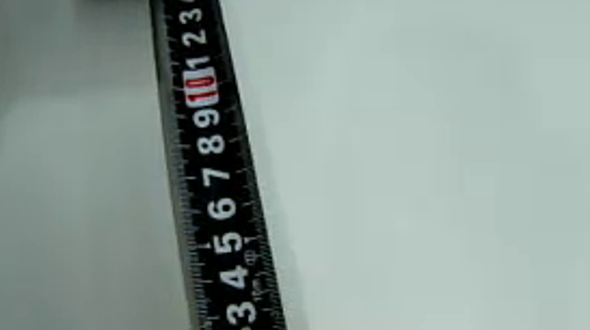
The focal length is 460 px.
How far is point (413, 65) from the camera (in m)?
0.15
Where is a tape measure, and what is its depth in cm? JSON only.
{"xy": [225, 251], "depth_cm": 11.8}
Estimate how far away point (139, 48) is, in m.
0.16
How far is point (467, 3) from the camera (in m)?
0.16
